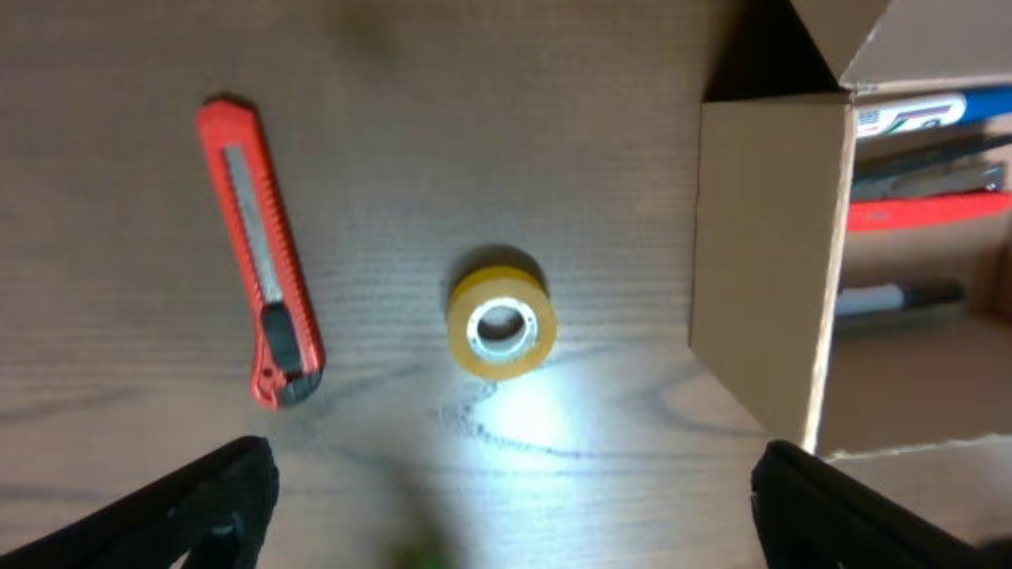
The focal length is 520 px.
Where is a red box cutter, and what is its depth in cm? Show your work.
Pixel: (260, 293)
Edge pixels: (230, 97), (294, 404)
Apparent span = √((294 - 230)² + (404 - 97)²) = 314 px
True span ≈ 14.8 cm
Distance from the camera = focal length · true span / apparent span = 520 · 14.8 / 314 = 24.5 cm
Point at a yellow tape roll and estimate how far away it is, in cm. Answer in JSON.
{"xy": [498, 323], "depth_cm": 27.0}
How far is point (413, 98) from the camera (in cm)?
23.0
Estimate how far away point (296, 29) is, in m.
0.22
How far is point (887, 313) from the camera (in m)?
0.29
